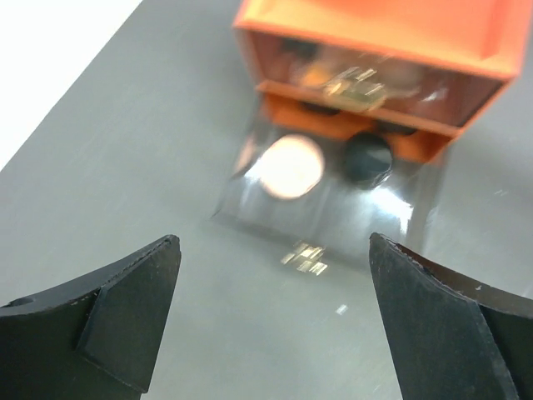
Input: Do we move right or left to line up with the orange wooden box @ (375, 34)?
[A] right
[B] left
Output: [A] right
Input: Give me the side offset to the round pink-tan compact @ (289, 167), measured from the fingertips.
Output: 15 millimetres to the right
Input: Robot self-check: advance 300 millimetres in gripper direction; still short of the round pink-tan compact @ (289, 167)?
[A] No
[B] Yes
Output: [A] No
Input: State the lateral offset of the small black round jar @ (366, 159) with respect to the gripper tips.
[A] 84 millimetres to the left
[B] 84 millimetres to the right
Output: [B] 84 millimetres to the right
